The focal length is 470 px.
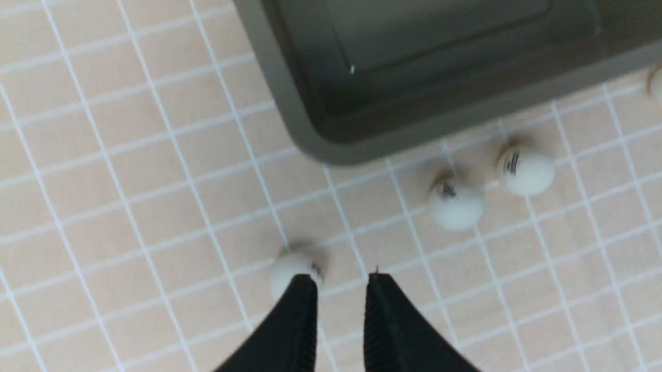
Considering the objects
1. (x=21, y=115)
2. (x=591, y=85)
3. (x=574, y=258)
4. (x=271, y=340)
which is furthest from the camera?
(x=574, y=258)

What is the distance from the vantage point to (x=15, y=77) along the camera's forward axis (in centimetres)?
31.7

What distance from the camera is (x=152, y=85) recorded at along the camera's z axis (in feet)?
1.080

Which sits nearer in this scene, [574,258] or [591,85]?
[591,85]

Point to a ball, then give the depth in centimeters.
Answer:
[289, 266], 32.8 centimeters

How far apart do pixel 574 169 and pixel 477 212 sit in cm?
10.9

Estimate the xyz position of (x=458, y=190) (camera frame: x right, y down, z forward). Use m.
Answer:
(0.087, -0.001, 0.325)

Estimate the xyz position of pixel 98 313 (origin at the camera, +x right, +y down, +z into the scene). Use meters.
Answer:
(-0.163, 0.085, 0.326)

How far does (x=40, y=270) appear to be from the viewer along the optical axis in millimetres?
320

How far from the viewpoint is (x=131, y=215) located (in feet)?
1.074

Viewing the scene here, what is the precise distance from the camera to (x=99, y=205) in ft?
1.065

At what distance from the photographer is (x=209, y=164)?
1.095 feet

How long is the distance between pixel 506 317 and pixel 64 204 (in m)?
0.333

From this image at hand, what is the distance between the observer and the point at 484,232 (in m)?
0.362

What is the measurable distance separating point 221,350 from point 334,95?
0.203m

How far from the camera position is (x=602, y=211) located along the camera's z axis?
1.237 feet

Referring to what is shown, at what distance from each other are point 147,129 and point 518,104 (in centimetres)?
24.4

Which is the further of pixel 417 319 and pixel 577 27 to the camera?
pixel 577 27
